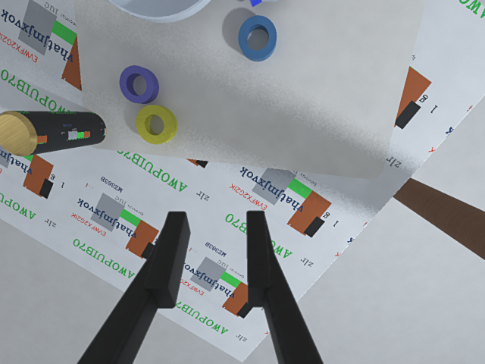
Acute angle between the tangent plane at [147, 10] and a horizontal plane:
46°
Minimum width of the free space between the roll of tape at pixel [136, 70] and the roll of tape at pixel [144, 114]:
6 mm
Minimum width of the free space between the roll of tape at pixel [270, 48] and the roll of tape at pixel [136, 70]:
137 mm
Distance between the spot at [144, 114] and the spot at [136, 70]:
62 mm
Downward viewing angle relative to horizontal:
73°
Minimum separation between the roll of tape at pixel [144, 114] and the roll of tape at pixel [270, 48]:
142 mm
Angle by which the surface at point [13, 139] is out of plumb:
90°
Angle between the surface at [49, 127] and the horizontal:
90°
